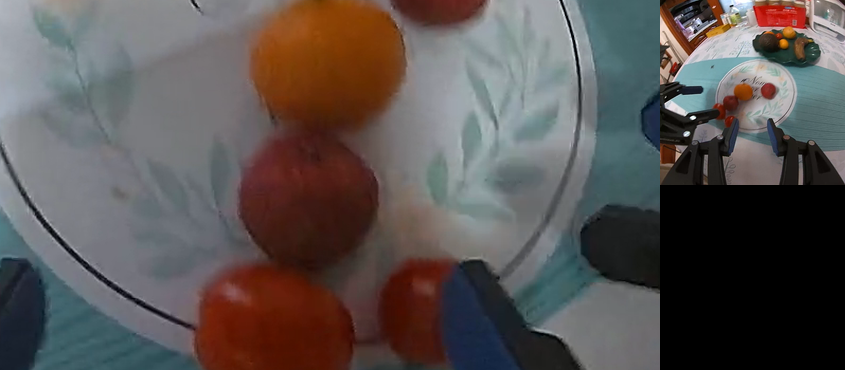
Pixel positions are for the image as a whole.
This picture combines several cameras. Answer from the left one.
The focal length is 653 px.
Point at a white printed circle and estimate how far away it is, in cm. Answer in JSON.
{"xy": [70, 63], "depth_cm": 18.3}
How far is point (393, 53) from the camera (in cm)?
15.9
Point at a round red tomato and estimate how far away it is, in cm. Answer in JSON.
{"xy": [274, 332], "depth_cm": 13.5}
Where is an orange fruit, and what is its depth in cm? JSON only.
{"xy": [326, 58], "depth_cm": 15.4}
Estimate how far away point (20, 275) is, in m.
0.100
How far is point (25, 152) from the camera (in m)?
0.172
